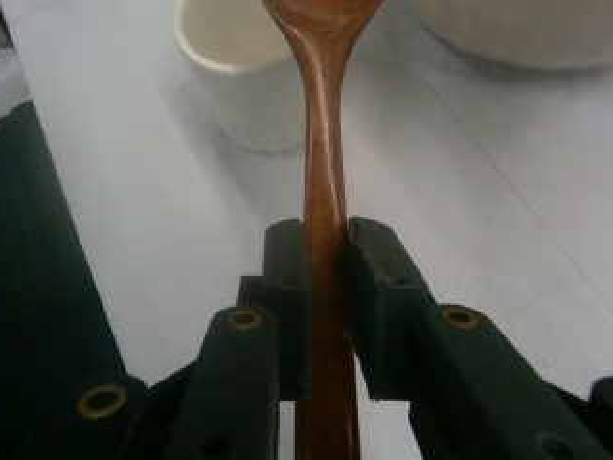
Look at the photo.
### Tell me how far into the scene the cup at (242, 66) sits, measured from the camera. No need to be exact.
151 millimeters

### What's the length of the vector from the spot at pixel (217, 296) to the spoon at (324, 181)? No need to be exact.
118 millimeters

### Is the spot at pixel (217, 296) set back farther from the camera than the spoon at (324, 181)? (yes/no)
Yes

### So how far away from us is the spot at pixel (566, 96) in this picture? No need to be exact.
211 millimeters

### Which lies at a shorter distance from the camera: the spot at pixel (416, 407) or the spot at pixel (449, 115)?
The spot at pixel (416, 407)

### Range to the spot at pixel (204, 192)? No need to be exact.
214 millimeters

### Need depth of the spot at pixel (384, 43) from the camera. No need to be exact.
232 millimeters

